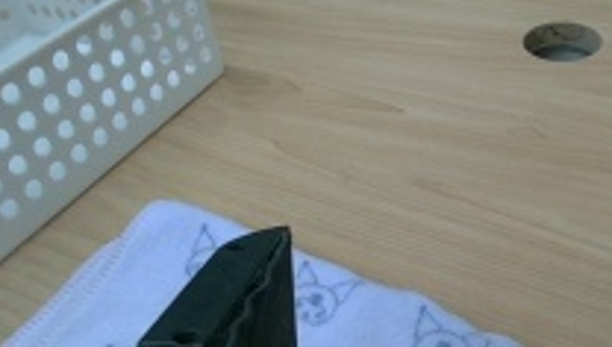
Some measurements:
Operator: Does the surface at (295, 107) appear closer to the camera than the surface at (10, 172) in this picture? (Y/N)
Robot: N
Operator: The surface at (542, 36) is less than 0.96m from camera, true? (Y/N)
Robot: Y
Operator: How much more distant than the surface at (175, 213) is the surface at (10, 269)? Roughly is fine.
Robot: Around 0.05m, I think.
